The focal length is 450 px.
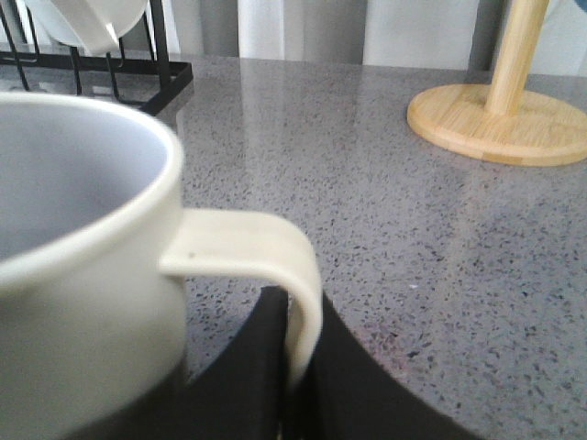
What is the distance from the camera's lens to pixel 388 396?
0.223 feet

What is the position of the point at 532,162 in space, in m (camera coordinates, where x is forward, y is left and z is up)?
(0.282, -0.147, 0.030)

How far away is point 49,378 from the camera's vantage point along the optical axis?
0.07 metres

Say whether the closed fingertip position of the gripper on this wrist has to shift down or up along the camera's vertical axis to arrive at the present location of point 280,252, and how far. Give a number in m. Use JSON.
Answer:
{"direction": "up", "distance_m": 0.024}

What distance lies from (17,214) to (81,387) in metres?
0.07

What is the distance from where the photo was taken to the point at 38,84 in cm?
37.7

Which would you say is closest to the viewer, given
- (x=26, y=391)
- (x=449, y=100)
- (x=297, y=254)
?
(x=26, y=391)

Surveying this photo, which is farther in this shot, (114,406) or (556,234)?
(556,234)

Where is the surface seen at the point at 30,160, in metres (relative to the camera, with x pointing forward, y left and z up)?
(0.115, 0.067, 0.013)

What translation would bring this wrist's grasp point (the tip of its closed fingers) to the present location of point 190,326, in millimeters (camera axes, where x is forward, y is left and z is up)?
(53, 41, -12)

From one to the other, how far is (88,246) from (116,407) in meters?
0.03

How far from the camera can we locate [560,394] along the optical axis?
0.15m

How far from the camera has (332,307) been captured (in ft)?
0.33

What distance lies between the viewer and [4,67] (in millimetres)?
412

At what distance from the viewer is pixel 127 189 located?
112 mm

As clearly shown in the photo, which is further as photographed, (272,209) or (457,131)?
(457,131)

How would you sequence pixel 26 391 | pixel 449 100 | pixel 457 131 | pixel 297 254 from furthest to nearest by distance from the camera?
pixel 449 100
pixel 457 131
pixel 297 254
pixel 26 391

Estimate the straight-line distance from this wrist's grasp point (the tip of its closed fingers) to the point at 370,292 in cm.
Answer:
7.6

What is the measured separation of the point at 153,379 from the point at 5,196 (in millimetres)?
68

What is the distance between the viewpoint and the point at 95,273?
0.211 feet

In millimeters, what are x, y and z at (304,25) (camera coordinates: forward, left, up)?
(488, -8, 200)

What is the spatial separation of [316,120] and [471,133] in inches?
4.42

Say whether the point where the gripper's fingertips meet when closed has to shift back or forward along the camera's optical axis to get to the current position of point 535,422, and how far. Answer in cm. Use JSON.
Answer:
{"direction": "forward", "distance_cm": 2.3}

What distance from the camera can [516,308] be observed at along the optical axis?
18.0 centimetres

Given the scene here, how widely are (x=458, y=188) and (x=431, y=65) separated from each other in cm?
25.8

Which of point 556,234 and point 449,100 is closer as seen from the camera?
point 556,234

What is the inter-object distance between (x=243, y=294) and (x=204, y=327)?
0.86 inches
